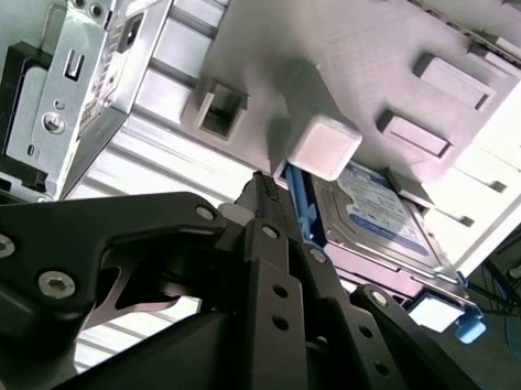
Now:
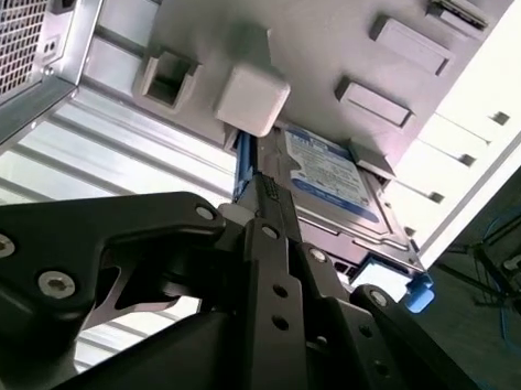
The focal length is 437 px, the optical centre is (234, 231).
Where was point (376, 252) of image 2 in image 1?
[431, 287]
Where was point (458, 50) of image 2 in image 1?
[498, 86]
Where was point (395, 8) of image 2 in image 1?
[439, 46]
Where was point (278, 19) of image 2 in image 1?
[326, 55]
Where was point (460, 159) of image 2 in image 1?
[492, 185]
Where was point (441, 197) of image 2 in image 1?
[471, 221]
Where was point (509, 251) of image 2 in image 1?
[515, 259]
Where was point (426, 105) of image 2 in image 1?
[464, 136]
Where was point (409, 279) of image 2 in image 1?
[461, 312]
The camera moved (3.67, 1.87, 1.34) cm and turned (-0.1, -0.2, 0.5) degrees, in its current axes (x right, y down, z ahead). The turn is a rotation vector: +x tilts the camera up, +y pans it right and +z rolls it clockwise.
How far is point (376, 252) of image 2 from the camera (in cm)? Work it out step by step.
Match in image 1: (431, 287)
Lens distortion: small
With the camera's turn undone = (431, 287) rotated by (0.1, 0.2, -0.5) degrees = (433, 285)
Shift in x = 433 - 376 = 57 px
Pixels from centre = 433 - 234 = 199 px
Depth = (focal length × move right - pixels from centre × move ahead) / shift = (437 × 3.67 - 199 × 1.34) / 57 = (1603.79 - 266.66) / 57 = 1337.13 / 57 = 23.5 cm
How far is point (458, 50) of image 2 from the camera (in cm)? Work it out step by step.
Match in image 1: (498, 86)
Lens distortion: small
With the camera's turn undone = (498, 86) rotated by (0.1, 0.2, -0.5) degrees = (499, 83)
Shift in x = 499 - 458 = 41 px
Pixels from centre = 499 - 234 = 265 px
Depth = (focal length × move right - pixels from centre × move ahead) / shift = (437 × 3.67 - 265 × 1.34) / 41 = (1603.79 - 355.1) / 41 = 1248.69 / 41 = 30.5 cm
